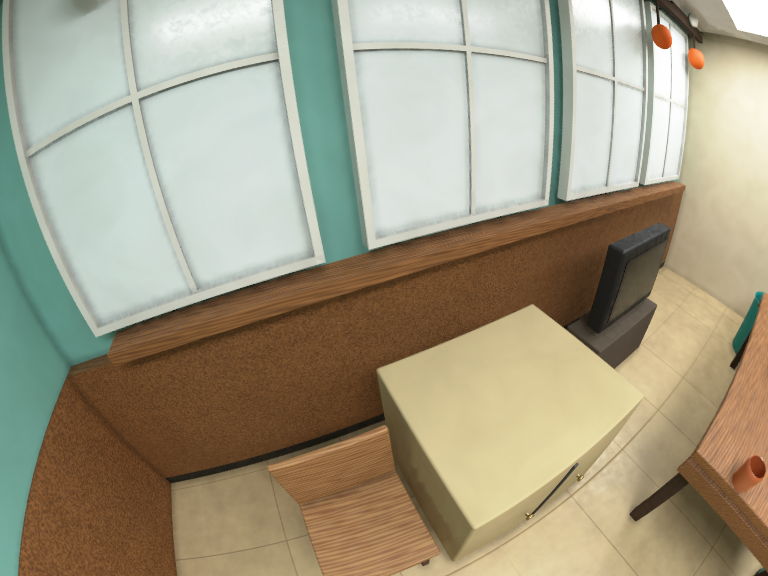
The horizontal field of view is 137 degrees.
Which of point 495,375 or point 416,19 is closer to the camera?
point 416,19

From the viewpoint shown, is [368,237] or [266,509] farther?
[266,509]

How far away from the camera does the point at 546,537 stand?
1.161 meters

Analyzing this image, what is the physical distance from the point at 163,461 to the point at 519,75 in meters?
2.826

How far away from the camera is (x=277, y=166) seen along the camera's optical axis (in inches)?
39.80

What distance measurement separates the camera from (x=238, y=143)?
918 millimetres

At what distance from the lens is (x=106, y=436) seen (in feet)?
3.658

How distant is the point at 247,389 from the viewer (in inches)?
56.07

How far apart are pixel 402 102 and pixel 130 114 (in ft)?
3.165

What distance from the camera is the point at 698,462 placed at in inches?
27.44

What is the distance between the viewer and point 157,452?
1.382 metres

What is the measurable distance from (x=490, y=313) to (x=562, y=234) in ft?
2.281

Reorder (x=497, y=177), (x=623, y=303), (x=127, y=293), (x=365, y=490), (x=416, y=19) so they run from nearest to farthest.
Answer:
1. (x=416, y=19)
2. (x=127, y=293)
3. (x=365, y=490)
4. (x=497, y=177)
5. (x=623, y=303)

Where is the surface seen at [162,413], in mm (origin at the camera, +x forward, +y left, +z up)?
(1284, 1128, -639)

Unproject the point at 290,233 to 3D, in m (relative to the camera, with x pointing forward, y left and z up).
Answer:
(1.149, 0.347, 0.202)

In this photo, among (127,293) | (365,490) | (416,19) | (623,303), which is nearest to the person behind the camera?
(416,19)

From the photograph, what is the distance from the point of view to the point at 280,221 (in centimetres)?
111.2

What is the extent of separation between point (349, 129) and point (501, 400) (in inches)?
45.20

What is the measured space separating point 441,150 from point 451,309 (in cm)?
84.0

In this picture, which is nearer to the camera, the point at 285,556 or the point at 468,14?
the point at 468,14

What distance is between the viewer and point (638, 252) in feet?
4.727

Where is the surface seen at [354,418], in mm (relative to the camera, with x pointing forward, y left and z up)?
(1841, 179, -792)

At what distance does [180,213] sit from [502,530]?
1.830m
